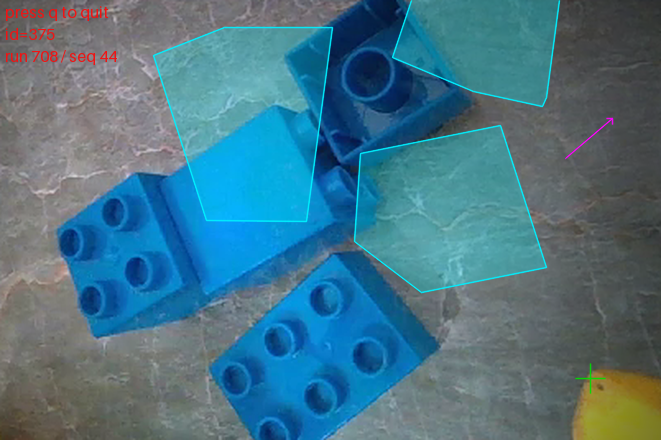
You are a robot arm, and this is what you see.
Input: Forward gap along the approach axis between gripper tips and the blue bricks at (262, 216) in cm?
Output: 6.1cm
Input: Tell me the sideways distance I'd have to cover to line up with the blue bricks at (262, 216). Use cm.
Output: right 0.2cm
